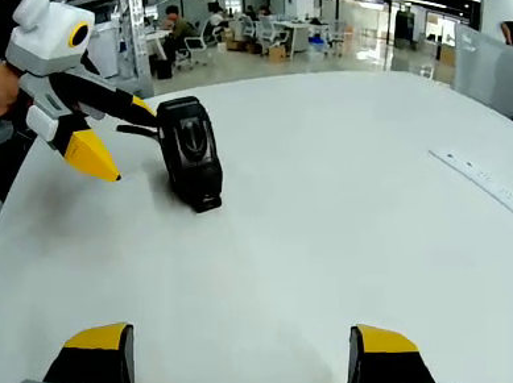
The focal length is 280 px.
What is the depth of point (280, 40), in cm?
421.8
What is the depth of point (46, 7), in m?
0.151
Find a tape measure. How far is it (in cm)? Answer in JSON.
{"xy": [190, 152], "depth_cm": 23.9}
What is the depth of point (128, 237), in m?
0.227
